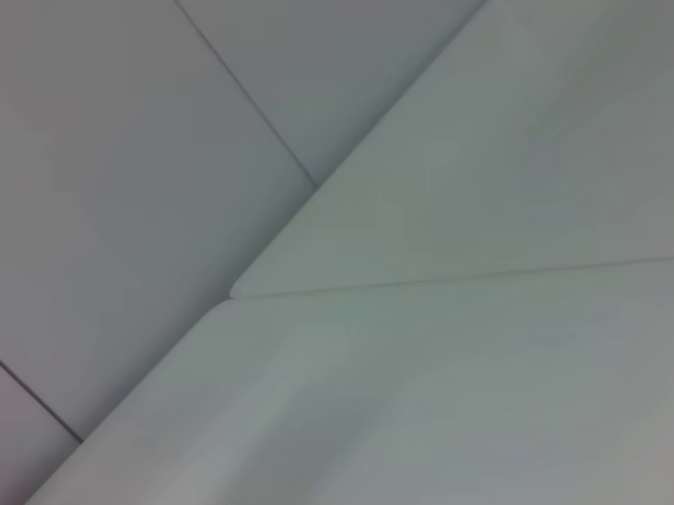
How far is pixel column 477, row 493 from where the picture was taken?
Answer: 45.1 cm
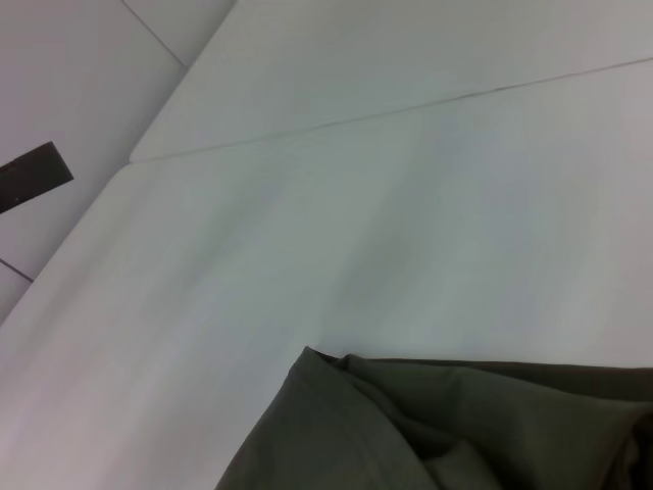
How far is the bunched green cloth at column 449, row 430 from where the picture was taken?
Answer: 30.6 cm
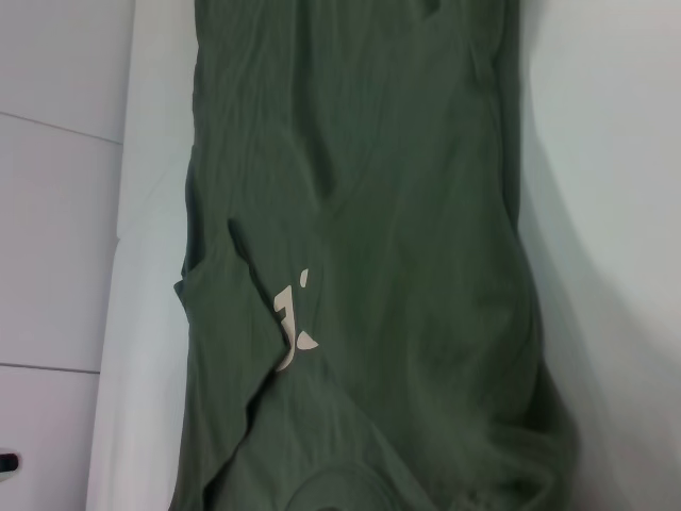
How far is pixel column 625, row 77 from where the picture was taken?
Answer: 24.1 cm
